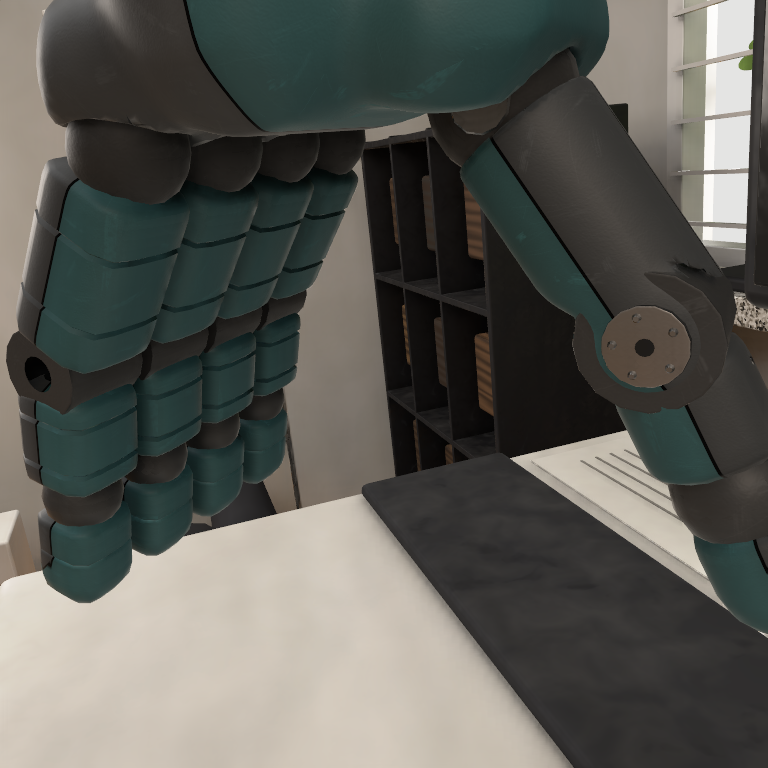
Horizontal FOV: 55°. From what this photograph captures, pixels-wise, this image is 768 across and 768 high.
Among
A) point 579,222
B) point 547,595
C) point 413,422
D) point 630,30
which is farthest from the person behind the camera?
point 413,422

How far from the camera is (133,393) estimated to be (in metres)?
0.208

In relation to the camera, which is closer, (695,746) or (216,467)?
(216,467)

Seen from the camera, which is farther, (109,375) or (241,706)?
(241,706)

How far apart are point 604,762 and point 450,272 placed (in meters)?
1.262

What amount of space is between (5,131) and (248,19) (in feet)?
7.323

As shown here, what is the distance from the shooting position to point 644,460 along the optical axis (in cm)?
17.3

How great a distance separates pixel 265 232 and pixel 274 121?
0.250 ft

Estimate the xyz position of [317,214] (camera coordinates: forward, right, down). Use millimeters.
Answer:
(240, -22, -55)

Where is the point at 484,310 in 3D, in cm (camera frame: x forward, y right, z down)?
(143.4, 19.7, -14.4)

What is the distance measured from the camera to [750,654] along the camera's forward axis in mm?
546

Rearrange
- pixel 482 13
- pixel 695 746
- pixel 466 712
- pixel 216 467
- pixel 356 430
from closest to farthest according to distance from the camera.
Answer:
pixel 482 13 < pixel 216 467 < pixel 695 746 < pixel 466 712 < pixel 356 430

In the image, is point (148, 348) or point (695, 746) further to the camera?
point (695, 746)

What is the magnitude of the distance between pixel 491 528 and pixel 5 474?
6.330 feet

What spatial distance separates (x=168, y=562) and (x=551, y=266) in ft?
2.430

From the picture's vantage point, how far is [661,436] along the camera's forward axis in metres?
0.162

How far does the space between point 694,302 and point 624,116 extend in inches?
55.40

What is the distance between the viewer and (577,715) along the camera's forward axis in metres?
0.506

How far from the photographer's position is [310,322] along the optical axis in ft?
7.469

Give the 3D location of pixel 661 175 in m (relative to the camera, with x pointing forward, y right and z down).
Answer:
(1.687, 0.639, -0.480)

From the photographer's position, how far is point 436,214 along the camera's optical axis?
1586mm

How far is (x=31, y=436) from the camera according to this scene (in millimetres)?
200

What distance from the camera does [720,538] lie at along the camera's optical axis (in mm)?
165
